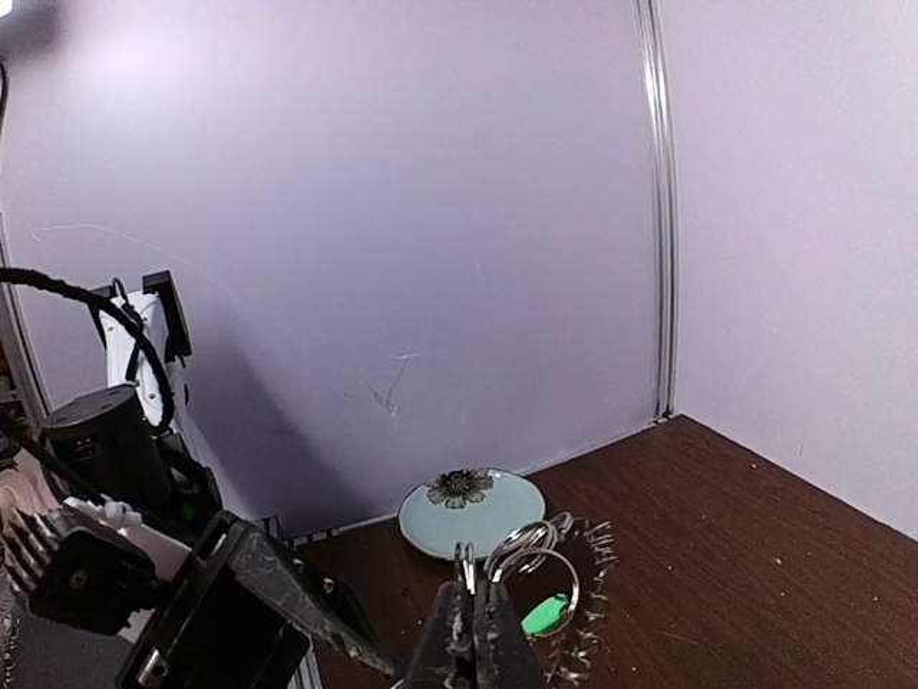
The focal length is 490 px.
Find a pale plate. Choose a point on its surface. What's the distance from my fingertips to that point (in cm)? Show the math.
Where the fingertips would meet: pixel (473, 602), depth ≈ 9.2 cm
Pale plate: pixel (432, 527), depth ≈ 62.4 cm
Ahead = object depth - fingertip depth = 62.4 - 9.2 = 53.2 cm
Right of the fingertips ≈ -4.6 cm
Down from the fingertips ≈ 19.6 cm
Total distance = √(ahead² + right² + down²) = √(53.2² + (-4.6)² + 19.6²) = 56.9 cm
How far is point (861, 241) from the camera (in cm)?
46.6
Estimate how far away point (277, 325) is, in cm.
61.2
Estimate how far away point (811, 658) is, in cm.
32.9
